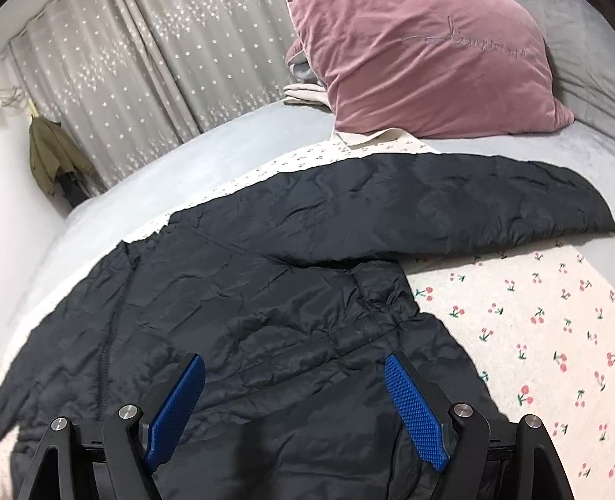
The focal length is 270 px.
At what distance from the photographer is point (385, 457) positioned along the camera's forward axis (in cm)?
9.2

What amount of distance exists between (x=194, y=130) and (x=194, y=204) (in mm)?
1905

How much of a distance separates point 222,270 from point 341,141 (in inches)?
14.63

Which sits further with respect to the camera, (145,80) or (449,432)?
(145,80)

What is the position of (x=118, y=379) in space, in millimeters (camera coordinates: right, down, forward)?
(-188, 123, 201)

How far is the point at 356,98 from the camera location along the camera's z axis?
0.44 meters

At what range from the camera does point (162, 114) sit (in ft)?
6.12

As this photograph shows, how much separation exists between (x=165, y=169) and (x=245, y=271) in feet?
2.79

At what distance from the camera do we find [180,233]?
37.3 centimetres

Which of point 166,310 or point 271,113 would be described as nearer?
point 166,310

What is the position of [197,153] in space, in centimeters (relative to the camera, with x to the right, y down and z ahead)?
(-38.4, -35.2, 87.9)

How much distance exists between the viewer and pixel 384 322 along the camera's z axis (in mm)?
180

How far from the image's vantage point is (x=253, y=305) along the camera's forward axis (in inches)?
8.58

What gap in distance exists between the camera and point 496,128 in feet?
1.23

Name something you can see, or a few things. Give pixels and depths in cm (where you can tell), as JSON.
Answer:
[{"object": "olive garment", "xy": [53, 155]}, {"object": "collar", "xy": [149, 243], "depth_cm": 40.8}, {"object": "grey cover", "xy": [594, 150]}, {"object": "black padded jacket", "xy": [286, 308], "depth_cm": 20.7}, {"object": "pink pillow", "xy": [423, 58]}, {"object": "cherry-print sheet", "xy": [559, 326]}]

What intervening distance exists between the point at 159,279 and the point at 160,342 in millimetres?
105

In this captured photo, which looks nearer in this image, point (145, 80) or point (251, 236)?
point (251, 236)

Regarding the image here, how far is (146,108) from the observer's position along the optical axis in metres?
1.79
